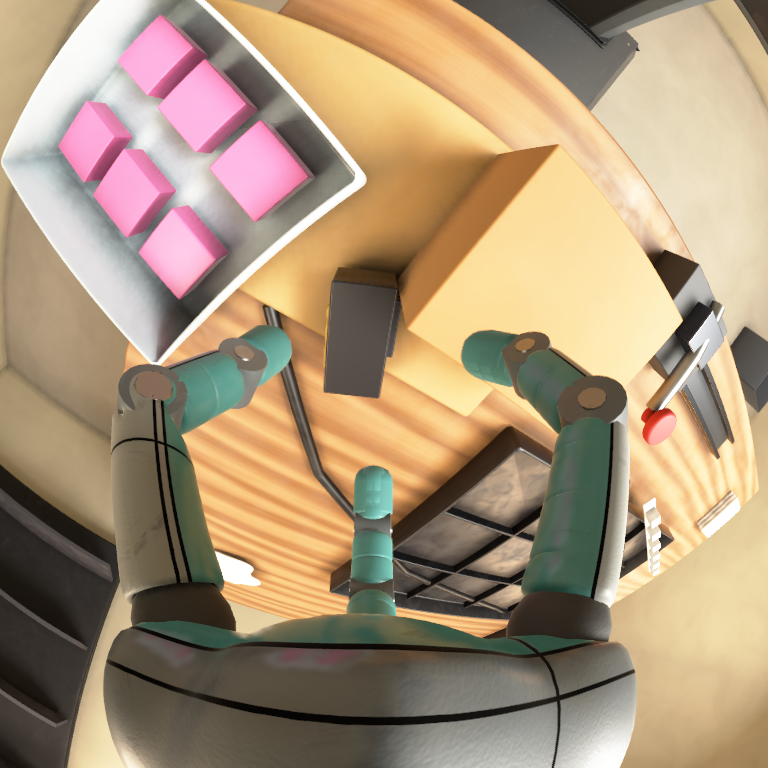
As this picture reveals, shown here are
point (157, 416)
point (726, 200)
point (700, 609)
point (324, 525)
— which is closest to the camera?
point (157, 416)

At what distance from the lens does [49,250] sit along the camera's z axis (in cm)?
86.0

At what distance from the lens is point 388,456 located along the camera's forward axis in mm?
435

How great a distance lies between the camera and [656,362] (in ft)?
1.021

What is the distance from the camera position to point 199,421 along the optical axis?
7.9 cm

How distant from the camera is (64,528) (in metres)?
0.873

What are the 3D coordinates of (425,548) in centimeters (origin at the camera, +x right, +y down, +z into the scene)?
(7.4, 29.2, 55.8)

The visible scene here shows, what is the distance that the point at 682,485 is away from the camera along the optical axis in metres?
0.539

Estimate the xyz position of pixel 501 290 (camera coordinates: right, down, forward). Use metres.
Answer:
(0.071, -0.057, 0.195)

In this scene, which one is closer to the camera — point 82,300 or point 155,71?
point 155,71

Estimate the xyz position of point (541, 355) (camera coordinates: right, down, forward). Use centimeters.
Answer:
(4.5, -0.8, 9.1)

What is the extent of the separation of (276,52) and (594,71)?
2.728ft

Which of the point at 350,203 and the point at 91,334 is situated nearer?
the point at 350,203

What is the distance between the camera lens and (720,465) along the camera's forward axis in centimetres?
52.2

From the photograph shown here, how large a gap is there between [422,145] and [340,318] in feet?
0.534

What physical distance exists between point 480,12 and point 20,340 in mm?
2305

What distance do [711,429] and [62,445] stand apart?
238.2 centimetres

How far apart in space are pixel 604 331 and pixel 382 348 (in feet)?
0.579

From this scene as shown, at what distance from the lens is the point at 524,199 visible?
16.4 centimetres

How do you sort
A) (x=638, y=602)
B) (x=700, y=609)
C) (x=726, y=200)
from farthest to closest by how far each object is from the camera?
1. (x=638, y=602)
2. (x=700, y=609)
3. (x=726, y=200)

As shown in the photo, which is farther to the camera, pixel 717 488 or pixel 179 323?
pixel 717 488

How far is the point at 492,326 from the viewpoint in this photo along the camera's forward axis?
0.681 feet

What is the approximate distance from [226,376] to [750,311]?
2.278 metres
